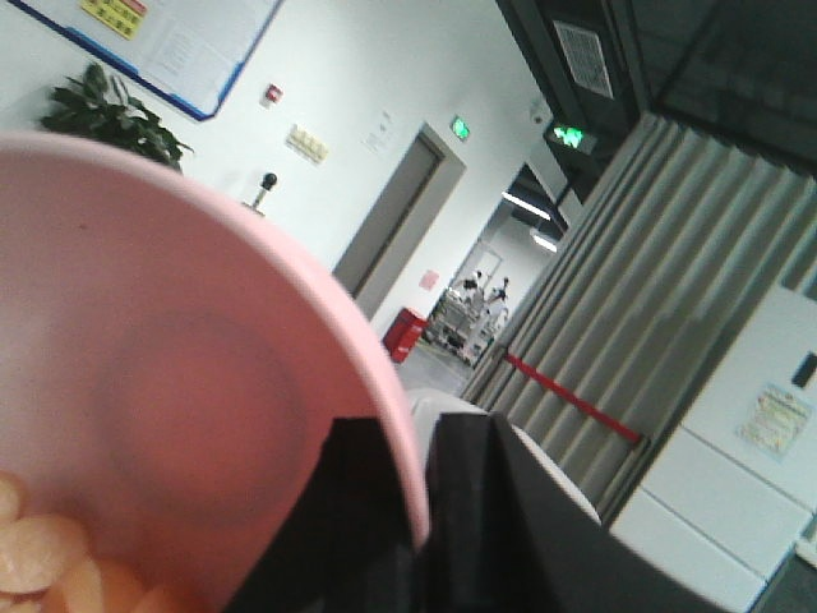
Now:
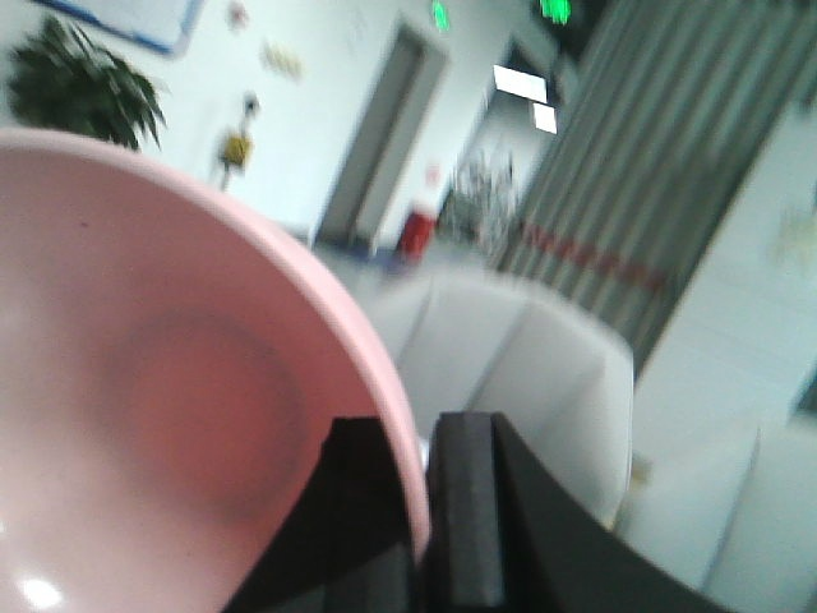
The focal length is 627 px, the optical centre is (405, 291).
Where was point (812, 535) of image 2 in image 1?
out of view
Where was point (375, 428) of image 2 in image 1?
on the gripper
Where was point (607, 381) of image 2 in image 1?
hidden
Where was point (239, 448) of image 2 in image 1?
hidden
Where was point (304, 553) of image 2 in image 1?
on the gripper
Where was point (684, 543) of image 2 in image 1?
out of view
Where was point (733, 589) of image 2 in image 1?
out of view
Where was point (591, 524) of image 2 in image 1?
on the gripper
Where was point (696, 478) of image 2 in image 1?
out of view
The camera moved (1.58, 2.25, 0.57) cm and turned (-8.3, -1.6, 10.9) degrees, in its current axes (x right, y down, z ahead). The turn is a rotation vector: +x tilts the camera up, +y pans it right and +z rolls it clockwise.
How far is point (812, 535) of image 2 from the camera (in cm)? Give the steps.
In image 1: out of view, so can't triangulate
Depth by eye ≈ 77.7 cm
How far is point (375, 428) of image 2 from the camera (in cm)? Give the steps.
In image 1: it moves with the camera, so can't triangulate
Depth by eye ≈ 10.7 cm
